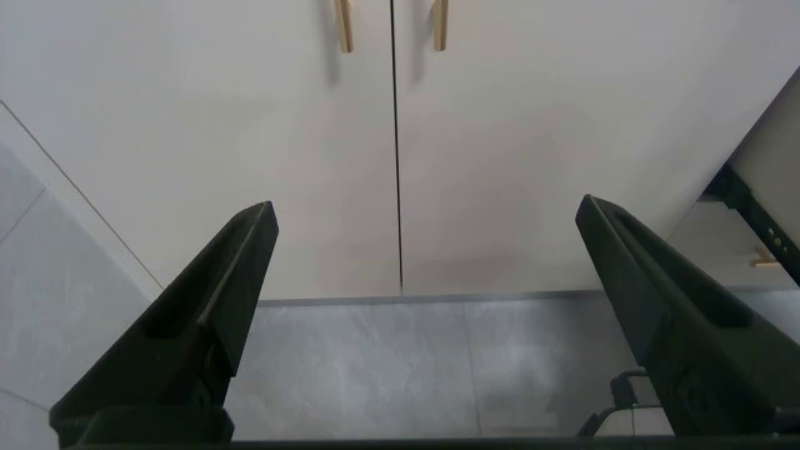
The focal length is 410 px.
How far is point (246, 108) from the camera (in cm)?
40.2
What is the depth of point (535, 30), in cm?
35.5
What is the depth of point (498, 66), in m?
0.380
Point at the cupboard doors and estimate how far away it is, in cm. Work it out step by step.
Position in the image: (501, 149)
Edges: (399, 147), (733, 147)
Apparent size = 733 - 399 = 334 px
Real size ≈ 39.0 cm
Depth = focal length · real size / apparent size = 410 · 39.0 / 334 = 47.9 cm
